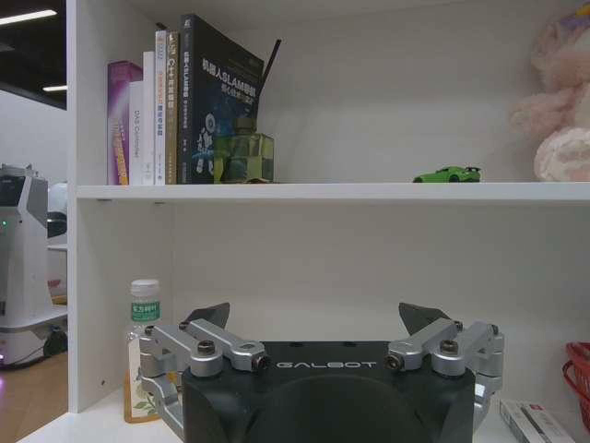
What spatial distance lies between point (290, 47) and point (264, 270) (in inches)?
16.85

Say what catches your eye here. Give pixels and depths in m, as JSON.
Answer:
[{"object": "car", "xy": [447, 174], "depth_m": 0.437}]

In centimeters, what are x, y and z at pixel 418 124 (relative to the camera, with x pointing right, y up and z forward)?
(21.4, 17.5, 61.9)

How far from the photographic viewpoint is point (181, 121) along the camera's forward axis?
53.9 cm

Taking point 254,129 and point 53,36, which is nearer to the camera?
point 254,129

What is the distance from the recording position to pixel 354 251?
655 millimetres

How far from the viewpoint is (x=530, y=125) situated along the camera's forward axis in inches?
19.24

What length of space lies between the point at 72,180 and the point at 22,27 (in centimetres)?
668.6

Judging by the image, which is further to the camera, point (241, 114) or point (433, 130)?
point (241, 114)

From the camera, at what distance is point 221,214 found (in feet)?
2.375

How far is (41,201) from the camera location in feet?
8.056

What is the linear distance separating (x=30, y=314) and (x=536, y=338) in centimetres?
283.3

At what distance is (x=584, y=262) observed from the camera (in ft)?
1.840

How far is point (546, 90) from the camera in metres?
0.529

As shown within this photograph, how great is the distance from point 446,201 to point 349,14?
1.357 ft

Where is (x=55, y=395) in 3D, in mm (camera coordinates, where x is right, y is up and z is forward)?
(-1323, -940, 1996)

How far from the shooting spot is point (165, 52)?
1.782 ft

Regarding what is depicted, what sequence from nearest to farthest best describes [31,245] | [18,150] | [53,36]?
[31,245], [18,150], [53,36]
